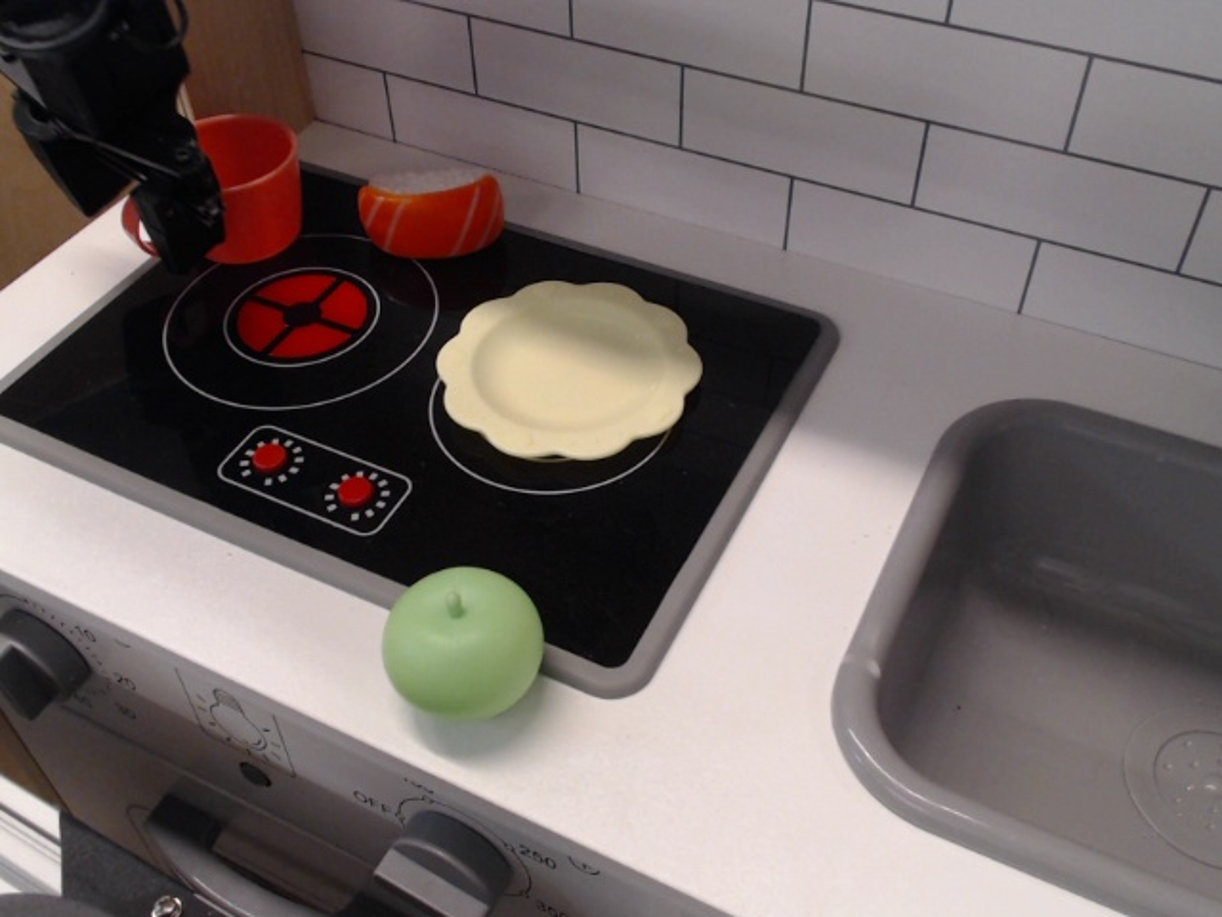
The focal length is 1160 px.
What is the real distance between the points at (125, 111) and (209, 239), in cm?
6.2
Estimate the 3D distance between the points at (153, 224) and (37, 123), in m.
0.062
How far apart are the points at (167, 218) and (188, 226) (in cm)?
1.2
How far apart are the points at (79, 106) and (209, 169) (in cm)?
4.7
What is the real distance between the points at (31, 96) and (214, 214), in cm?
7.8
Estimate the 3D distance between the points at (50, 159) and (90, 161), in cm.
1.9
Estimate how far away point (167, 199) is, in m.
0.418
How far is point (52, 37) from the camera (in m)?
0.373
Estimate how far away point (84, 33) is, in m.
0.375
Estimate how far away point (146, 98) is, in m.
0.418
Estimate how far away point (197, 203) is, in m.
0.421
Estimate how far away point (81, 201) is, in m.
0.470
